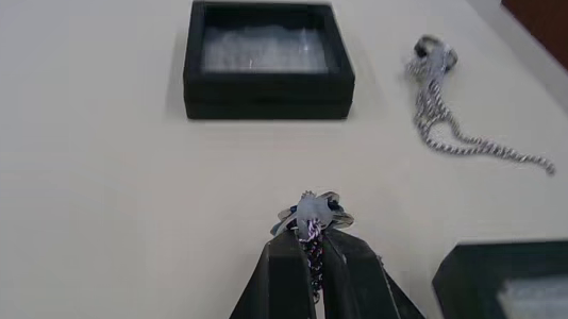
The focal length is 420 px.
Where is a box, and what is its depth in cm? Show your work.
Position in the image: (263, 60)
Edge pixels: (185, 59), (348, 59)
Apparent size = 348 - 185 = 163 px
Physical size: about 6.9 cm
Distance = focal length * physical size / apparent size = 420 * 6.9 / 163 = 17.8 cm
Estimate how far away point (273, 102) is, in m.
0.174
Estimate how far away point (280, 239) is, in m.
0.091
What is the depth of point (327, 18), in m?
0.202
